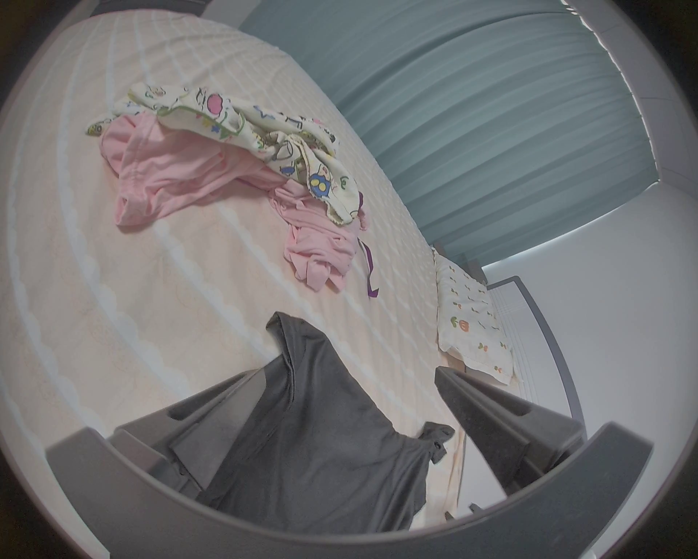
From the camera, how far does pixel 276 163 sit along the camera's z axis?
202mm

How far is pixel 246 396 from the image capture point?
0.244 ft

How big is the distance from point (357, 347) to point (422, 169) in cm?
132.9

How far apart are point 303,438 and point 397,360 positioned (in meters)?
0.248

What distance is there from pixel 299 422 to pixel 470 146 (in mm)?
1543

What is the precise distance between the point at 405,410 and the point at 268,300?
33.2 cm

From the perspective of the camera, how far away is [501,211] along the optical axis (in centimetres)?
108.1

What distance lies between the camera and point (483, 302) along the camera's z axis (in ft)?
2.733

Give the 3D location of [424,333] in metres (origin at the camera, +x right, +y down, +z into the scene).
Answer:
(0.222, 0.157, 0.515)

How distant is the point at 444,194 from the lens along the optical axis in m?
1.186

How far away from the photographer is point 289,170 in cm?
21.5

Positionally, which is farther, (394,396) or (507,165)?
(507,165)

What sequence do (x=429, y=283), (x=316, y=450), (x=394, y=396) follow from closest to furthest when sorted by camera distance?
(x=316, y=450) → (x=394, y=396) → (x=429, y=283)

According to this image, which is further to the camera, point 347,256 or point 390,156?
point 390,156

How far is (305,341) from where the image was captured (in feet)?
0.681

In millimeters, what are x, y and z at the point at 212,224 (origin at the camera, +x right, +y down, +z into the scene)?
(-148, -60, 175)

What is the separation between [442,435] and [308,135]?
23.65 inches

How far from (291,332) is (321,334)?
45mm

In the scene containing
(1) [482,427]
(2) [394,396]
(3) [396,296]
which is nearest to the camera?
(1) [482,427]

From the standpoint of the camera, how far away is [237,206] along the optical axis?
20.7 centimetres

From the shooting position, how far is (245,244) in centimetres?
20.2

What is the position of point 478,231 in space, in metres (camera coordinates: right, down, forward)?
(0.987, -0.365, 1.234)

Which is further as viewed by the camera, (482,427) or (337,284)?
(337,284)
